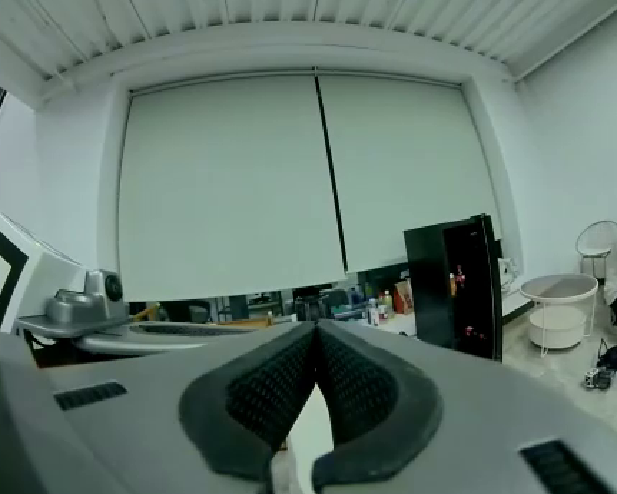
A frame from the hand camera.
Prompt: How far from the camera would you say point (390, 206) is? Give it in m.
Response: Around 1.60 m.

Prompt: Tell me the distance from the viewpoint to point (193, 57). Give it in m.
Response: That's 1.24 m.

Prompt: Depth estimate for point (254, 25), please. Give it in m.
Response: About 1.20 m from the camera.

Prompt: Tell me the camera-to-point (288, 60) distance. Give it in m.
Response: About 1.41 m.

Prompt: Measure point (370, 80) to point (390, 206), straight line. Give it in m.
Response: Roughly 1.22 m in a straight line.

